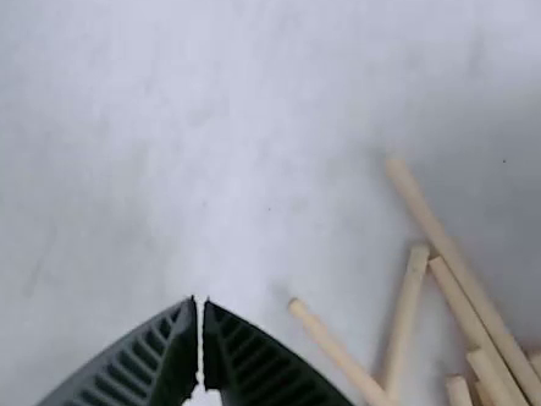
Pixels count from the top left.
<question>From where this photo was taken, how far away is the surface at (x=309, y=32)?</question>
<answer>I'd say 164 mm.</answer>
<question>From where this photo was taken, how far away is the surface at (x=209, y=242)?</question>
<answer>I'd say 155 mm.</answer>
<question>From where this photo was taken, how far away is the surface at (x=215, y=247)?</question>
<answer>I'd say 155 mm.</answer>
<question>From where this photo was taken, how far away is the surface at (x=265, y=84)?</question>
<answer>I'd say 162 mm.</answer>
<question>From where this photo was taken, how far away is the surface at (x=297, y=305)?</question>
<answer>I'd say 153 mm.</answer>
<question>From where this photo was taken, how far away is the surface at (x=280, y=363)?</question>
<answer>I'd say 104 mm.</answer>
